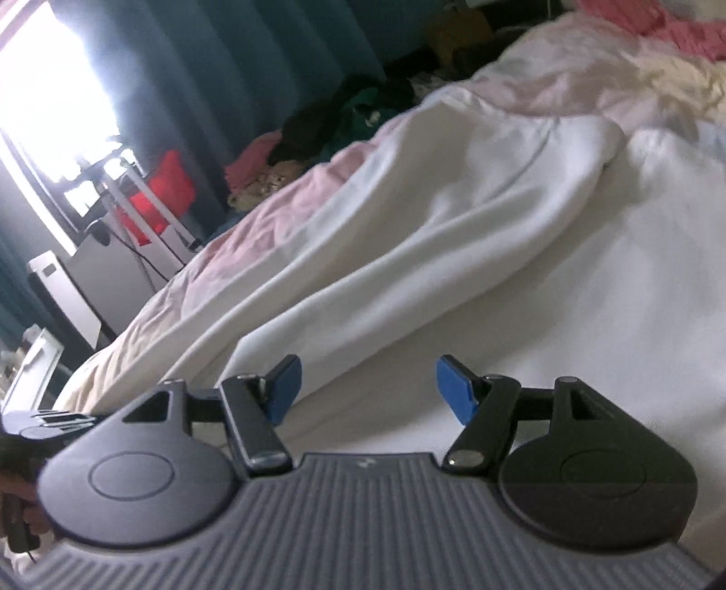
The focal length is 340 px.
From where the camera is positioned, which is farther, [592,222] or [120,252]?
[120,252]

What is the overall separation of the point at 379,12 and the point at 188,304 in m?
1.418

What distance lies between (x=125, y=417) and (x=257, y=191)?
3.745ft

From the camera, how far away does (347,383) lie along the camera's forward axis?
198mm

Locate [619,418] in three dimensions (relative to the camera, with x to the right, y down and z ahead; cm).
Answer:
(5.9, 3.2, 5.9)

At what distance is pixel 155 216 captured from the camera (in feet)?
3.011

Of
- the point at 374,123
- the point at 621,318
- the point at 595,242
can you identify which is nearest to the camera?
the point at 621,318

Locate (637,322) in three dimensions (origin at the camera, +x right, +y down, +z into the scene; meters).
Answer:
(0.137, 0.020, 0.130)

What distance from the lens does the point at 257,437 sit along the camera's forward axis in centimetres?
6.4

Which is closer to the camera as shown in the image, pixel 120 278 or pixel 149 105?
pixel 149 105

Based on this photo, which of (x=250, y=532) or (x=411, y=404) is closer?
(x=250, y=532)

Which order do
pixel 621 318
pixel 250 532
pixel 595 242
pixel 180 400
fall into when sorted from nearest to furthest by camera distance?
1. pixel 250 532
2. pixel 180 400
3. pixel 621 318
4. pixel 595 242

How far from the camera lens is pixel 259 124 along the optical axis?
120.6 centimetres

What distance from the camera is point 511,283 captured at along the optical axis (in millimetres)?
196

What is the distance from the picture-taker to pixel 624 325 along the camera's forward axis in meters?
0.134

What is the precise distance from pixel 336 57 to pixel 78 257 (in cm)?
156.9

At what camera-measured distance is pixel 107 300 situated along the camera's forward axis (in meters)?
1.360

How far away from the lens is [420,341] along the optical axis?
7.75 inches

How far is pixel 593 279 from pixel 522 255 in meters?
0.048

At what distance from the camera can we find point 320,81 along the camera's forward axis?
1.190m

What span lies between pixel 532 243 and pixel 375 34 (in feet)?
4.591

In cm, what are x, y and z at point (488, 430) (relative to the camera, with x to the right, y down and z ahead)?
(2.6, 3.2, 6.6)
